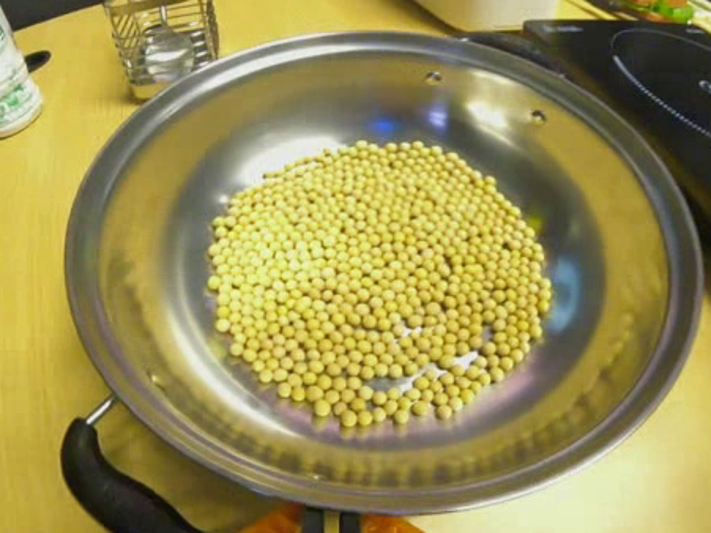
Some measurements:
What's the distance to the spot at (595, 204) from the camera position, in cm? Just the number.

23.7

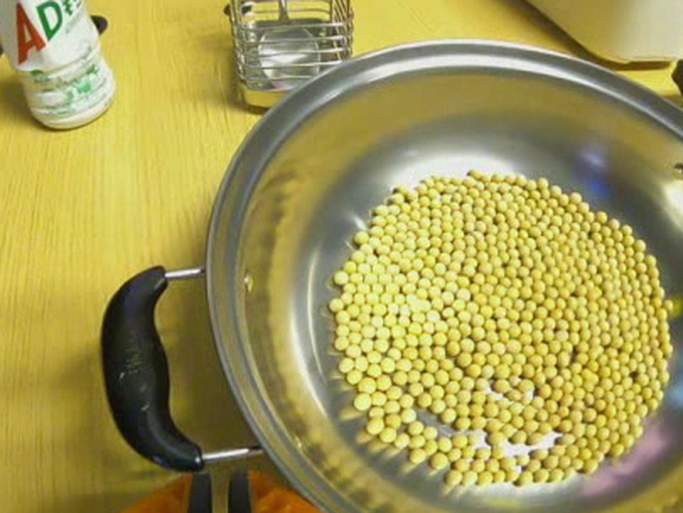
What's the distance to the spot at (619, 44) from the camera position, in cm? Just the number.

38.1

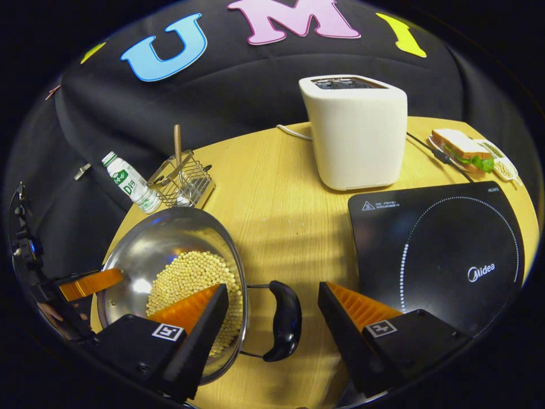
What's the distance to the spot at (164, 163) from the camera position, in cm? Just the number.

32.8

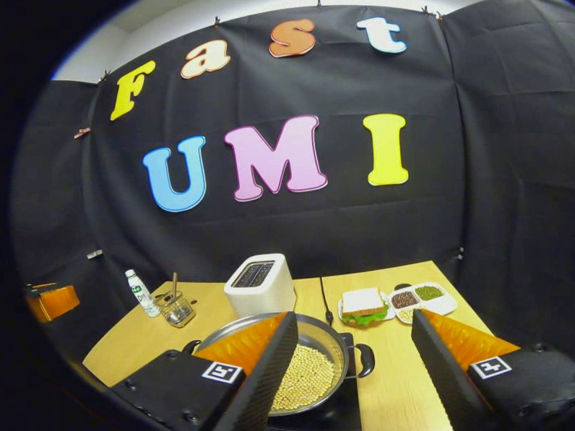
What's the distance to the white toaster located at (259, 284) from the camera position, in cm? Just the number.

53.9

